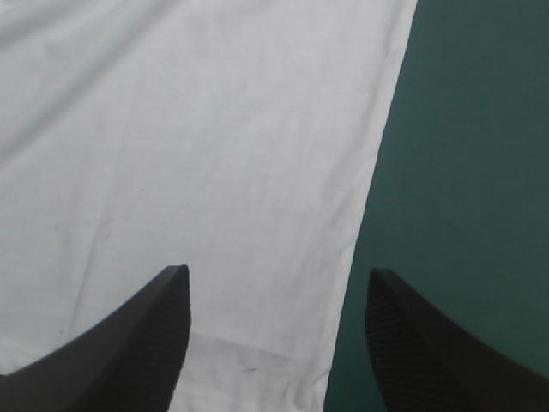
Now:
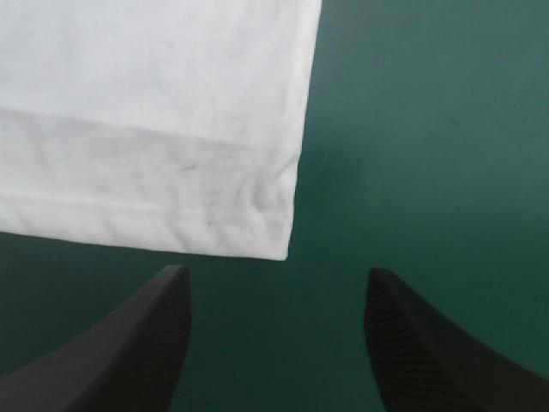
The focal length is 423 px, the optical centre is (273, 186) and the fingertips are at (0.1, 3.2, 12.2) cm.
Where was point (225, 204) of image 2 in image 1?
[273, 400]
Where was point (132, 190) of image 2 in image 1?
[209, 382]
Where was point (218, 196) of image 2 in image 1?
[269, 393]
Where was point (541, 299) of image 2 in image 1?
out of view
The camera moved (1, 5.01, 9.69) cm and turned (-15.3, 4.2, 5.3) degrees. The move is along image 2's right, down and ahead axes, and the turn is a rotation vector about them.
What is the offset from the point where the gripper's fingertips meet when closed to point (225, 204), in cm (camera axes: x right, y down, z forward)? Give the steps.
Match in image 1: (273, 400)
Lens distortion: small
Corrected for the turn = (273, 400) rotated by (15.3, -4.2, -5.3) degrees = (256, 273)
Shift in y = 273 - 204 = 69 px
Pixels from centre = 273 - 186 = 87 px
Depth = (focal length · move down - pixels from centre · move ahead) / shift = (423 · 5.01 - 87 · 9.69) / 69 = (2119.23 - 843.03) / 69 = 1276.2 / 69 = 18.5 cm
Right of the camera = (x - centre x) · depth / focal length = (225 - 273) · 18.5 / 423 = -2.1 cm
Down from the camera = (y - centre y) · depth / focal length = (204 - 186) · 18.5 / 423 = 0.8 cm
From the fingertips = (right, down, depth) - fingertips = (-2.1, 0.8, 18.5) - (0.1, 3.2, 12.2) = (-2.2, -2.4, 6.3) cm
Between the fingers? no
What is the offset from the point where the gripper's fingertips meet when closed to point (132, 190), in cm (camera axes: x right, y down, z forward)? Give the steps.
Match in image 1: (209, 382)
Lens distortion: small
Corrected for the turn = (209, 382) rotated by (15.3, -4.2, -5.3) degrees = (196, 265)
Shift in y = 265 - 190 = 75 px
Pixels from centre = 265 - 186 = 79 px
Depth = (focal length · move down - pixels from centre · move ahead) / shift = (423 · 5.01 - 79 · 9.69) / 75 = (2119.23 - 765.51) / 75 = 1353.72 / 75 = 18.0 cm
Right of the camera = (x - centre x) · depth / focal length = (132 - 273) · 18.0 / 423 = -6.0 cm
Down from the camera = (y - centre y) · depth / focal length = (190 - 186) · 18.0 / 423 = 0.2 cm
From the fingertips = (right, down, depth) - fingertips = (-6.0, 0.2, 18.0) - (0.1, 3.2, 12.2) = (-6.1, -3.0, 5.8) cm
Between the fingers? no
